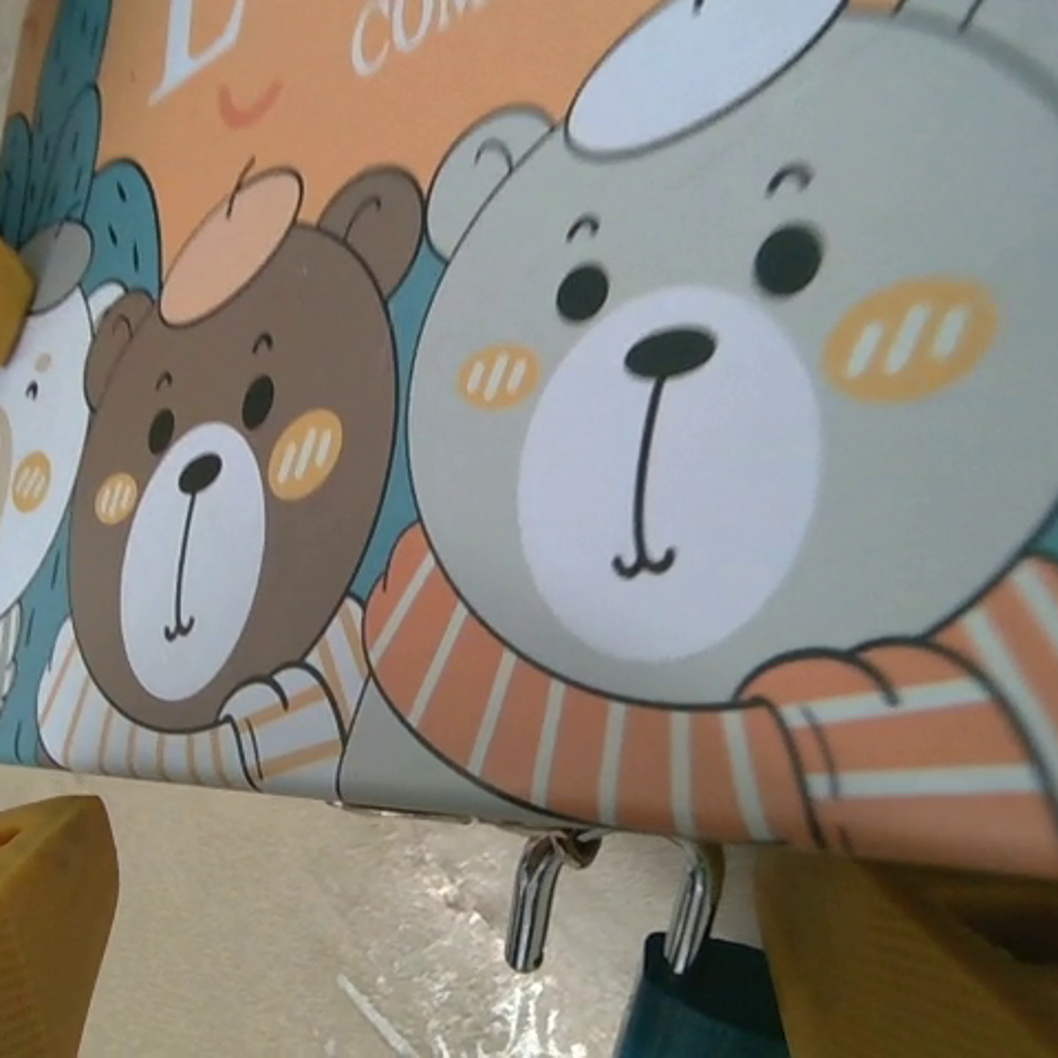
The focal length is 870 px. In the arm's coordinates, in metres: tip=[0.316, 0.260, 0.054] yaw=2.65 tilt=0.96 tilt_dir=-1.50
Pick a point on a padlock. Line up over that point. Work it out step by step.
Padlock: at (702, 1019)
Going straight down, the gripper lands at: (616, 826)
Error right in the picture ≈ 0.019 m
Error up in the picture ≈ -0.019 m
Picture right, in the arm's axes = (cos(yaw), sin(yaw)) = (cos(2.65), sin(2.65)) = (-0.882, 0.472)
Picture up, in the arm's axes = (-sin(yaw), cos(yaw)) = (-0.472, -0.882)
Move = error right × picture right + error up × picture up = 0.019 × (-0.882, 0.472) + (-0.019) × (-0.472, -0.882) = (-0.008, 0.026) m
New position = tip + move = (0.316, 0.260) + (-0.008, 0.026) = (0.308, 0.286) m
Length of the move = √((-0.008)² + 0.026²) = 0.027 m
Already lined up (within 0.02 m)? 0.027 ≥ 0.02, so no
